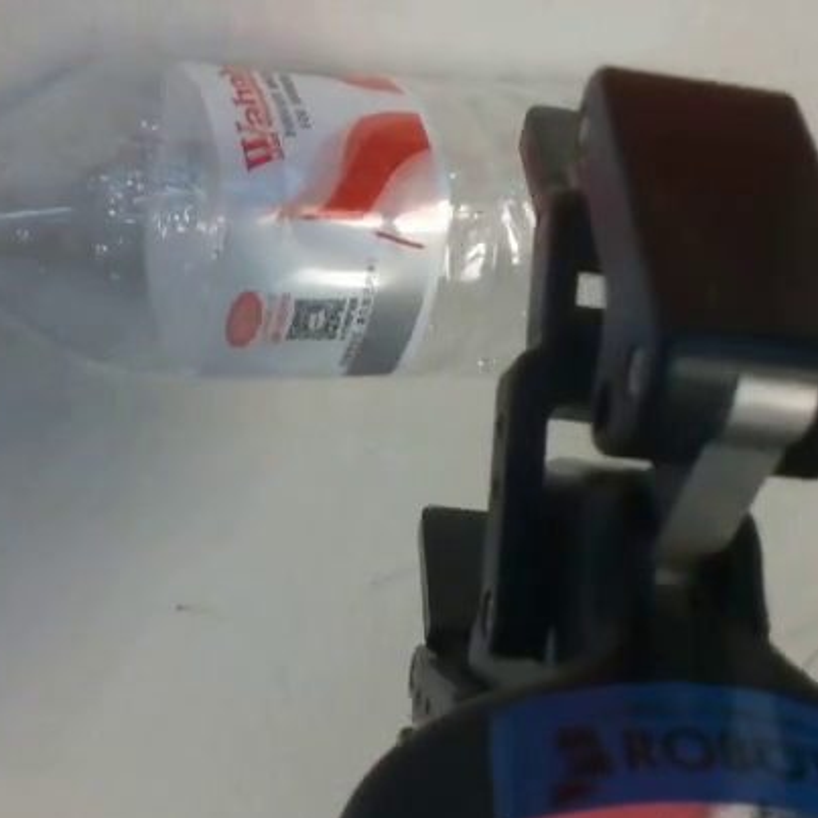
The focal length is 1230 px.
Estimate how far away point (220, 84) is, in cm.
24.9
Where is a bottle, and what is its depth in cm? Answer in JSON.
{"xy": [175, 214], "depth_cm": 23.6}
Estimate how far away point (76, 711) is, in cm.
42.1
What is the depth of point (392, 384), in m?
0.364
